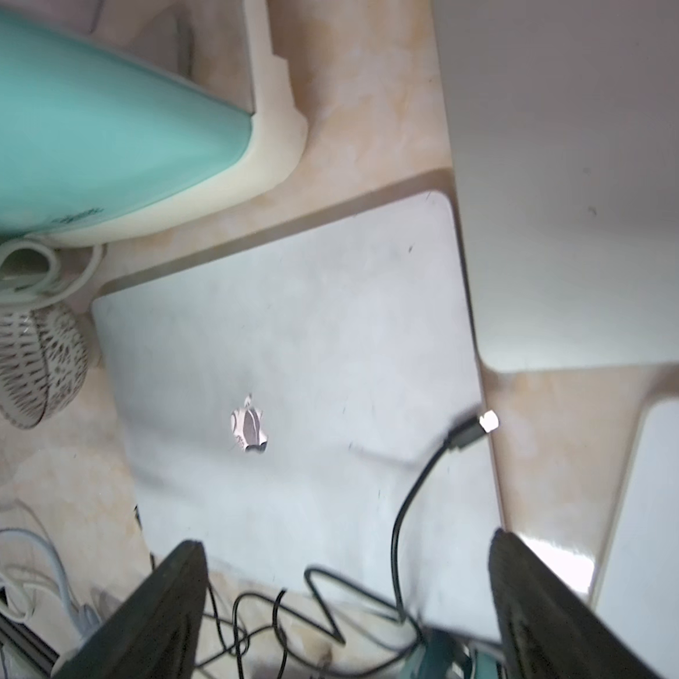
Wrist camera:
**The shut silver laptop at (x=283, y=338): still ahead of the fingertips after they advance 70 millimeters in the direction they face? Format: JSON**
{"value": true}

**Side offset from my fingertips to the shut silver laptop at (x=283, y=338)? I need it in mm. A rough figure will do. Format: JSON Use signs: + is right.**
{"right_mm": -40}

